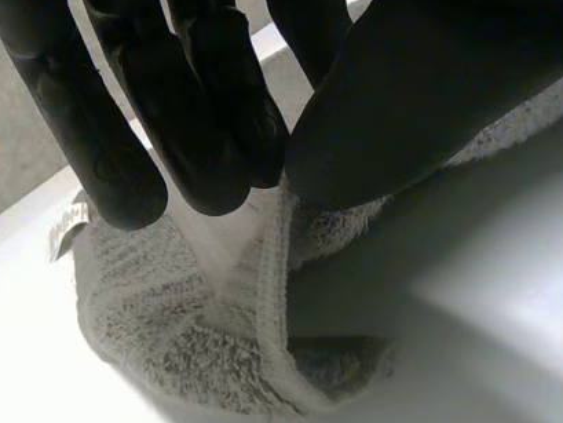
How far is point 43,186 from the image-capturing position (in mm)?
658

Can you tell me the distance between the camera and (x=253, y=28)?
0.74m

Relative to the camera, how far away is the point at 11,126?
650mm

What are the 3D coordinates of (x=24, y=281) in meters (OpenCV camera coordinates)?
(-0.189, 0.052, 0.393)

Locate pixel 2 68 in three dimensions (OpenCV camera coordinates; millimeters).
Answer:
(-329, -168, 631)

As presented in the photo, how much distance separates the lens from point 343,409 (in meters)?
0.14

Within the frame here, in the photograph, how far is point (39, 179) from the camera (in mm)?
677

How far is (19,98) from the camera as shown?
64.6 cm

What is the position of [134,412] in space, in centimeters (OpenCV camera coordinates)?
(-5.4, 7.4, 19.5)

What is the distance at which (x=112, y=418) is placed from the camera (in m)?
0.20

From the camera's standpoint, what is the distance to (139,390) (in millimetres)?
204

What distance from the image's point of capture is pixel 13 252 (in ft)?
1.56
